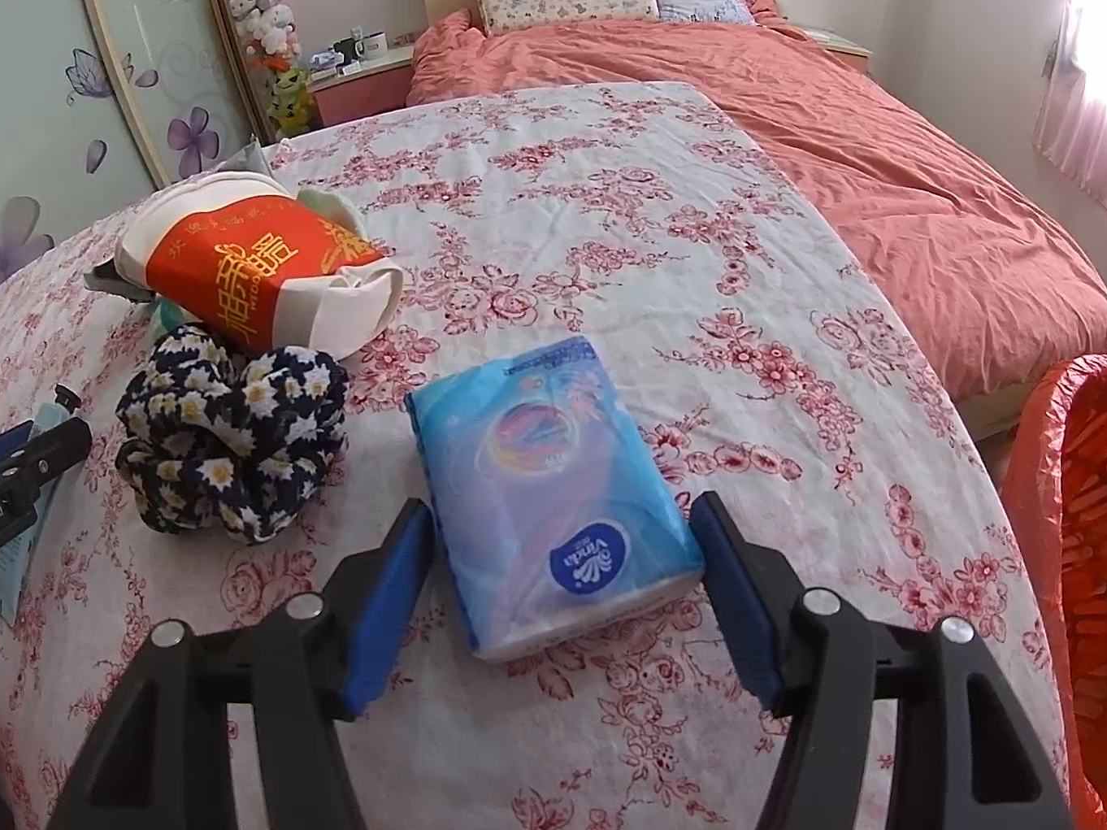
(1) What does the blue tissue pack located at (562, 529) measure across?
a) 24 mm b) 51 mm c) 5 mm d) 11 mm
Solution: b)
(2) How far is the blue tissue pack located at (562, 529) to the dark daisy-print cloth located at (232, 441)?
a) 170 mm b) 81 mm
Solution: b)
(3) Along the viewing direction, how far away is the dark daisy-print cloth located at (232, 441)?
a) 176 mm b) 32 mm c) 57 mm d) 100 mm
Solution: d)
